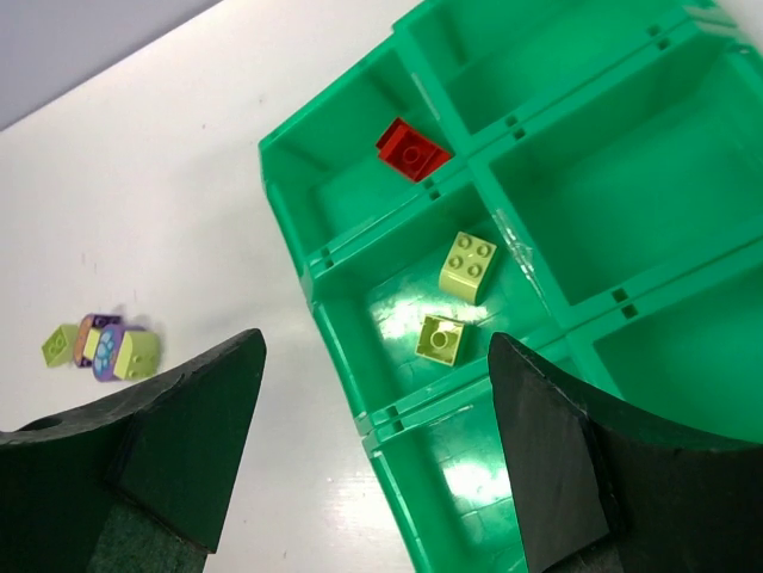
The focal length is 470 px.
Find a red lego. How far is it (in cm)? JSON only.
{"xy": [403, 148], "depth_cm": 35.5}
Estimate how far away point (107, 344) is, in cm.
49.5
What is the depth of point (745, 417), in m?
0.279
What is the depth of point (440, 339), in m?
0.351
